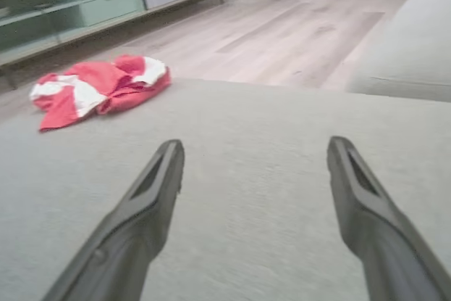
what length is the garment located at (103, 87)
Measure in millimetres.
Around 221 millimeters
